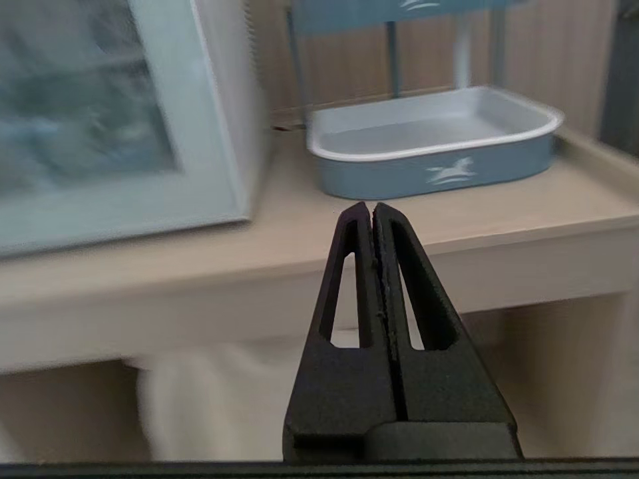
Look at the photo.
<question>If I'm looking through this camera, how far away is pixel (x=216, y=118), in millimeters?</question>
<answer>Around 477 millimeters</answer>
<question>How far away from the viewer does pixel (x=151, y=298) sit, in millimeters?</question>
<answer>Around 472 millimeters</answer>
<question>Give the depth of pixel (x=516, y=377) relative to the camera. Give it in millimeters.</question>
<answer>Around 881 millimeters</answer>
<question>How much distance separates the camera from pixel (x=91, y=267), in millimeters?</question>
<answer>Around 503 millimeters</answer>
